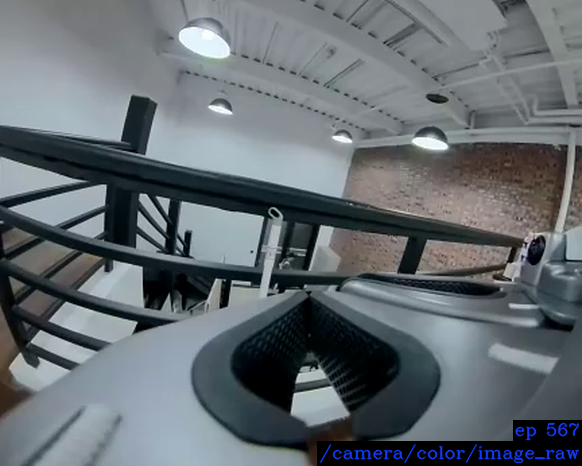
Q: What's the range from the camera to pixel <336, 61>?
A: About 2.49 m
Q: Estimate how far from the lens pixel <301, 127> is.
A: About 5.23 m
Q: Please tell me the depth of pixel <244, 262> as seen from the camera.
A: About 6.11 m
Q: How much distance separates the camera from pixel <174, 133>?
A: About 4.37 m
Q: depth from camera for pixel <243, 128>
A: About 4.84 m
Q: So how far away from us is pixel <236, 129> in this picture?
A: About 4.81 m
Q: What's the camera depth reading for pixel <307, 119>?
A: About 5.20 m
